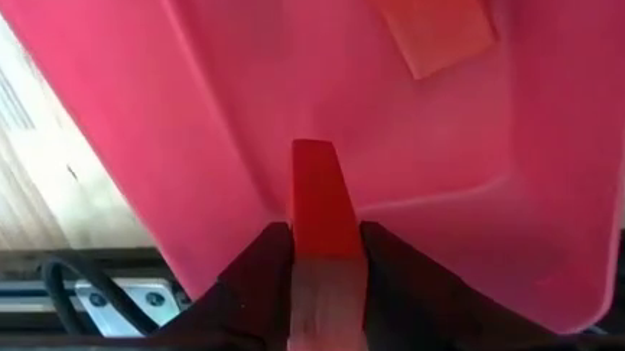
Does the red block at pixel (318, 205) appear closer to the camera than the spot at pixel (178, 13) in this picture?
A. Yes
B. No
A
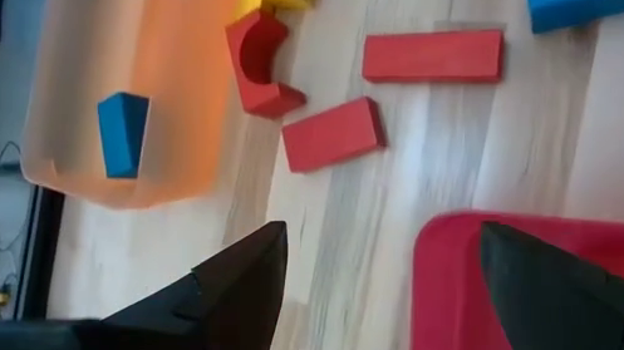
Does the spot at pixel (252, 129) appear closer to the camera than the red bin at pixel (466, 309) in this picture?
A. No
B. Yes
A
